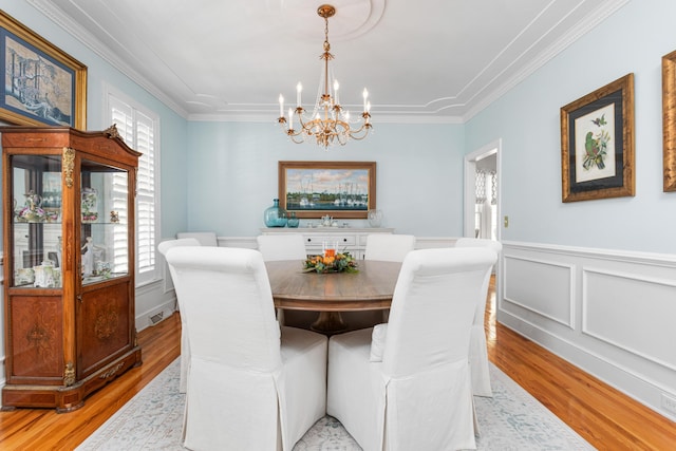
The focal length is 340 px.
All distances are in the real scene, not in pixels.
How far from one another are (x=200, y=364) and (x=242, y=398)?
0.26 meters

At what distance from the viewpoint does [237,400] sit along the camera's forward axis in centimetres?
150

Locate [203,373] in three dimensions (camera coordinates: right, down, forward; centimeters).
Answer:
(-61, 67, 156)

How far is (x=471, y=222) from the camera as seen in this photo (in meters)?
4.80

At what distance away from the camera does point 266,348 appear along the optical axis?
145cm

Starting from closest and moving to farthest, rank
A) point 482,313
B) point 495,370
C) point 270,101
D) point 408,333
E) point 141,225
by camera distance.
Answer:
point 408,333
point 482,313
point 495,370
point 141,225
point 270,101

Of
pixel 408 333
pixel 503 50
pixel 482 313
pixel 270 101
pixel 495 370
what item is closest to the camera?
pixel 408 333

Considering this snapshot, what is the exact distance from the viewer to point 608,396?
86.3 inches

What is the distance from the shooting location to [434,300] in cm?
141

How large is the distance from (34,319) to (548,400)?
3.19 m

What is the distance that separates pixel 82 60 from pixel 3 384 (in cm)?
236

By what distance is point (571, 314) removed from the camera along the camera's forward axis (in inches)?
107

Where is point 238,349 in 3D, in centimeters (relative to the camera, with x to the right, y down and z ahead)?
(-43, 53, 148)

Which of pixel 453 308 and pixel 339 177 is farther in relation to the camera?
pixel 339 177

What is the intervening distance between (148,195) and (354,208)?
8.37 feet

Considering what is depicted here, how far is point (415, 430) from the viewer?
4.87ft

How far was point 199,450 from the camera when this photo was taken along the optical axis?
1.62 meters

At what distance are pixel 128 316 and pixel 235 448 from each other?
5.27 feet

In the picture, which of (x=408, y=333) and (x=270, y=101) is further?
(x=270, y=101)

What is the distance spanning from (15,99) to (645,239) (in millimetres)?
4009

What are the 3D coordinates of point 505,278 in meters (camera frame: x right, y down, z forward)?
(1.81, 0.57, 3.71)

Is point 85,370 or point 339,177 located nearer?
point 85,370

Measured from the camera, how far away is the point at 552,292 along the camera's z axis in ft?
9.68
